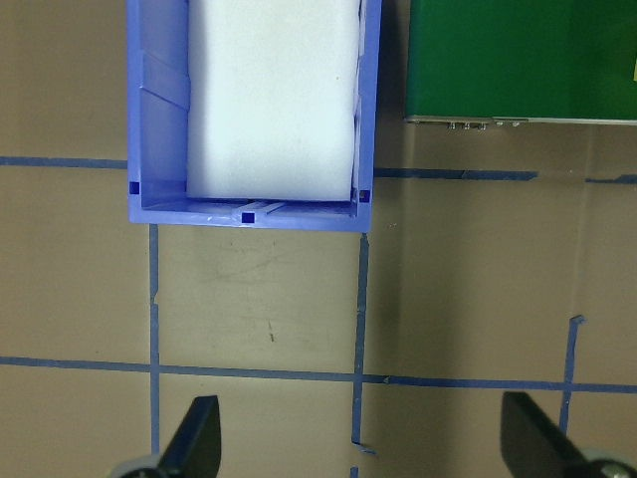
<question>Does point (181, 458) or point (443, 134) sit farther from the camera?</question>
<answer>Point (443, 134)</answer>
<question>Let me know the depth of point (361, 240).</question>
<answer>516 millimeters</answer>
<question>What's the depth to point (622, 328)?</question>
<answer>512 millimeters</answer>
<question>What's the range from the camera to point (544, 178)?</question>
<answer>496 millimeters</answer>
<question>How far is point (441, 139) from me, looking through this camera?</question>
<answer>497 millimeters</answer>
<question>How long would a straight line from point (228, 85) to point (443, 134) be?</question>
<answer>232 millimeters</answer>
<question>Please tell me the depth of point (228, 85) as seen from the camera.</question>
<answer>466 millimeters</answer>
